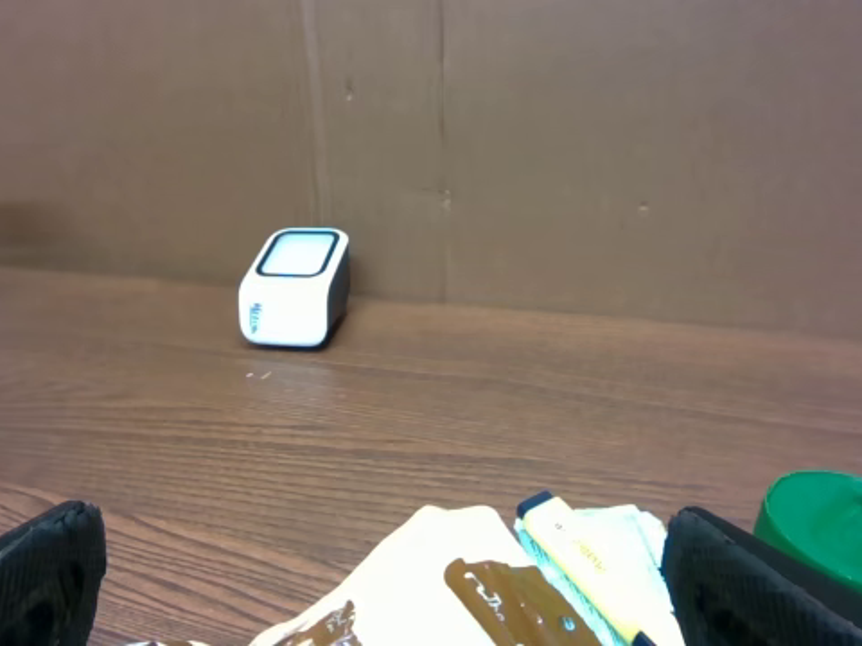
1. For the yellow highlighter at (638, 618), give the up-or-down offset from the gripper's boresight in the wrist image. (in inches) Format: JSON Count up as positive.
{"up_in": -6}
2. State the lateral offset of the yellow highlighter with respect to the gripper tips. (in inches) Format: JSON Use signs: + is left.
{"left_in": -4}
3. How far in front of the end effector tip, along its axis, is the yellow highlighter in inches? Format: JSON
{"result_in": 4}
